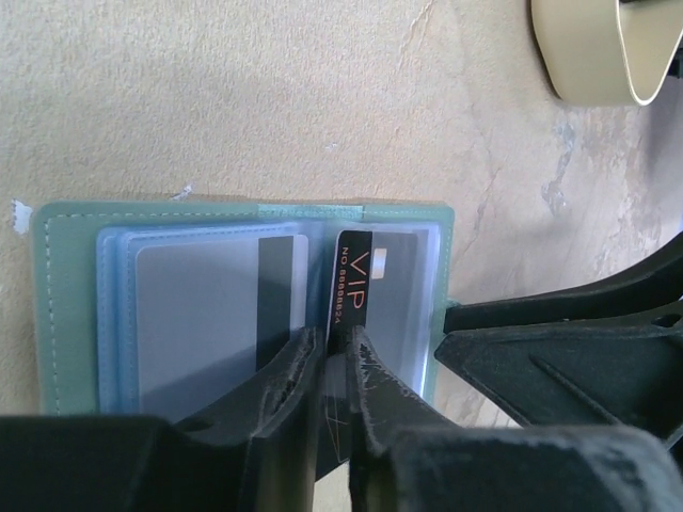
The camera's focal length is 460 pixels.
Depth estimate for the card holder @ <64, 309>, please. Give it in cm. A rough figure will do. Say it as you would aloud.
eleven centimetres

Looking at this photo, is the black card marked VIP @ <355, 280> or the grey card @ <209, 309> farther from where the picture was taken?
the black card marked VIP

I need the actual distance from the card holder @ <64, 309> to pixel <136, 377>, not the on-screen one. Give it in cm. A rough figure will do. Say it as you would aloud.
two centimetres

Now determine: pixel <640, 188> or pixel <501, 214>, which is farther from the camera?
pixel <640, 188>

